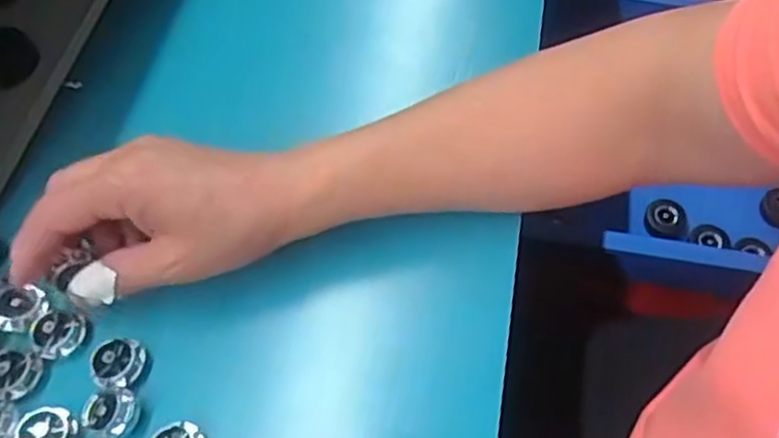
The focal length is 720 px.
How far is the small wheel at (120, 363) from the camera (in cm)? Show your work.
Opposite edges: (90, 363), (150, 363)
Physical span: about 2.9 cm
Span in pixels = 150 - 90 = 60 px
Depth = focal length * physical span / span in pixels = 720 * 2.9 / 60 = 34.8 cm
